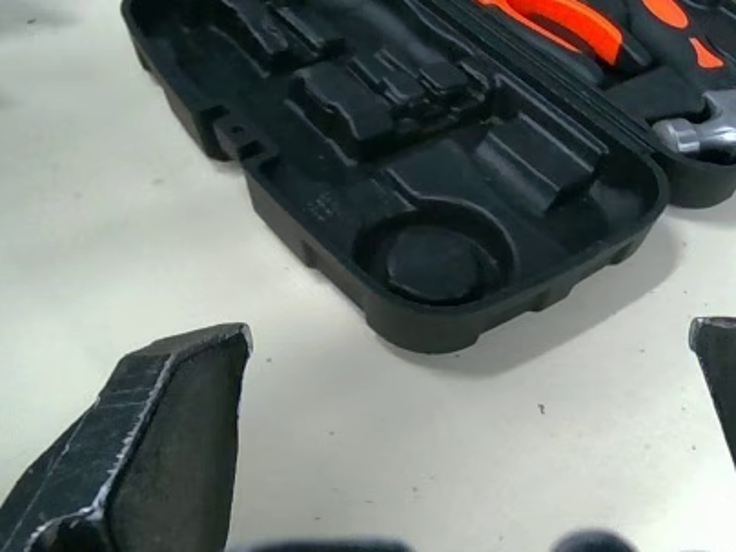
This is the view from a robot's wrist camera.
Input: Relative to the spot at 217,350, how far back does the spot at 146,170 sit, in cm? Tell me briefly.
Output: Depth difference is 23.6 cm.
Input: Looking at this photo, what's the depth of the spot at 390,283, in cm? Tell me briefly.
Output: The camera is 27.0 cm from the spot at 390,283.
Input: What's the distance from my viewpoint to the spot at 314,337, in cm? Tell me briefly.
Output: Somewhere near 27.0 cm.
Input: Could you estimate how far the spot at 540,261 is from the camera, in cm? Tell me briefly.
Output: 28.0 cm.
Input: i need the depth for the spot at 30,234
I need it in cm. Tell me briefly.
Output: Estimated at 30.1 cm.
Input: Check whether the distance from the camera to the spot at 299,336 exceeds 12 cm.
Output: yes
